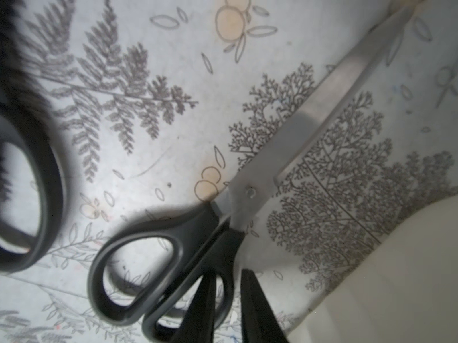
Relative to my gripper, is the scissors @ (205, 233) on the left or the right?
=> Left.
Could you estimate how far the scissors @ (205, 233) is from the camera?
=> Around 8.5 cm.
